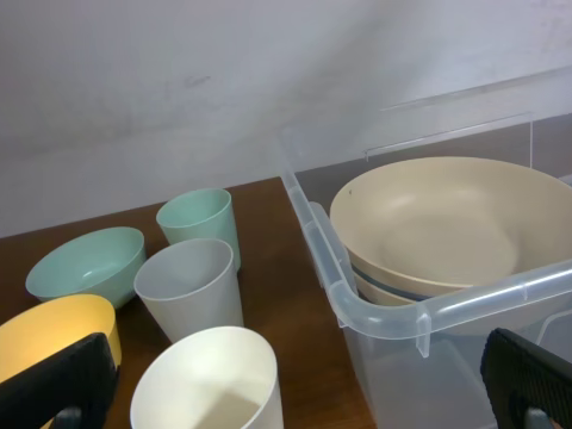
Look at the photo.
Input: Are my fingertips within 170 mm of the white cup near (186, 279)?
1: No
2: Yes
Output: 1
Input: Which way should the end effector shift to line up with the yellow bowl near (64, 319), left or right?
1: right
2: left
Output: 2
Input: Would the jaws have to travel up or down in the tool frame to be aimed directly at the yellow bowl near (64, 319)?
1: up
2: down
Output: 2
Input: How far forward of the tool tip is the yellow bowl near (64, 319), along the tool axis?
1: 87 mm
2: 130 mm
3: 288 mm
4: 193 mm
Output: 4
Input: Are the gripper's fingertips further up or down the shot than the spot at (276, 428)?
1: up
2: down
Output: 1
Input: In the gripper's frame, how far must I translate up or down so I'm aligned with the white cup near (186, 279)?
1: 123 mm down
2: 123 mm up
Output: 1
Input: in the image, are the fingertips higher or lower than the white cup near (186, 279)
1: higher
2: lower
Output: 2
